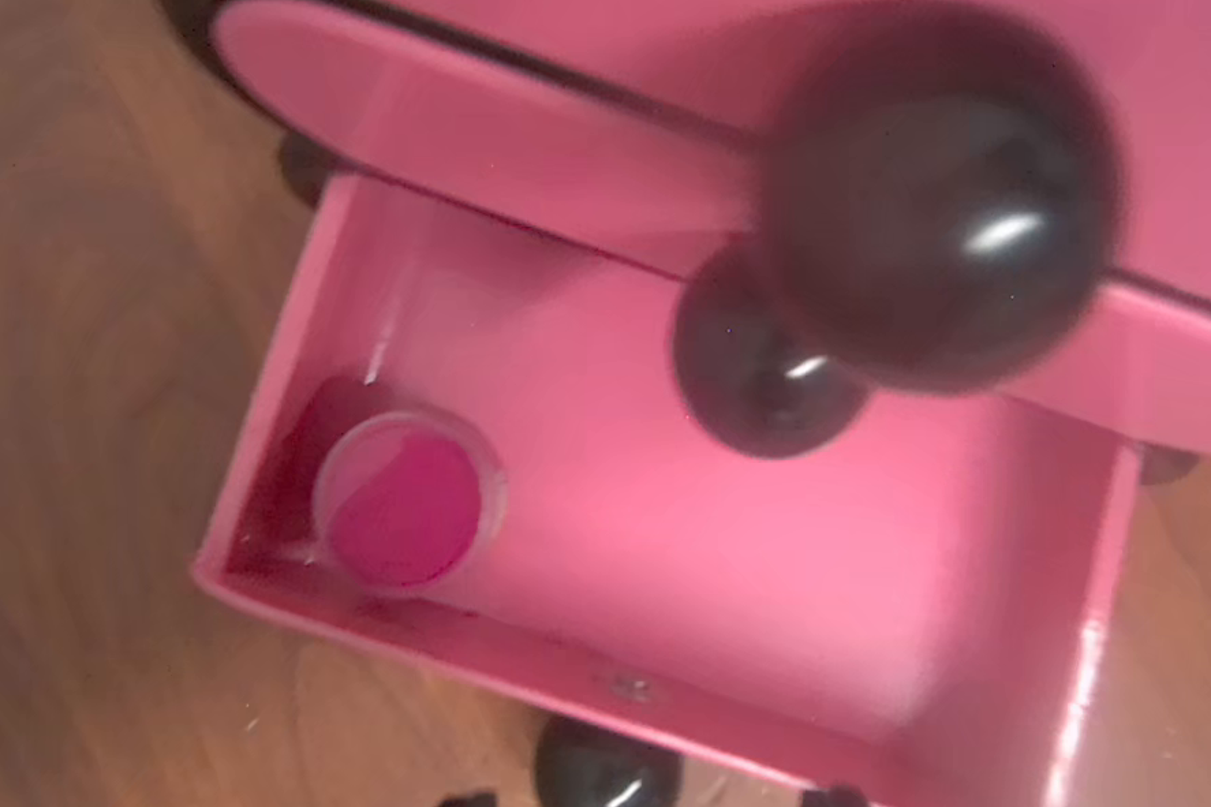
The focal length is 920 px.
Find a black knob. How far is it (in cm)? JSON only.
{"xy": [934, 183], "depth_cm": 6.9}
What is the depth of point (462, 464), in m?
0.18
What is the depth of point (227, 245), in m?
0.22
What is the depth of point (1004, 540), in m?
0.22
